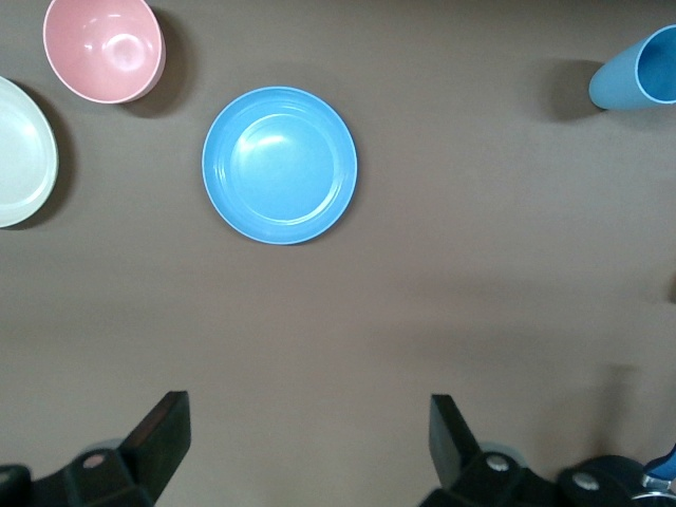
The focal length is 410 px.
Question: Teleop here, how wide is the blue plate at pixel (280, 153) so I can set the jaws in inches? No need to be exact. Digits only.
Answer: 8

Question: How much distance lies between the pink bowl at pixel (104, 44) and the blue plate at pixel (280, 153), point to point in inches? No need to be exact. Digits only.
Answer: 10

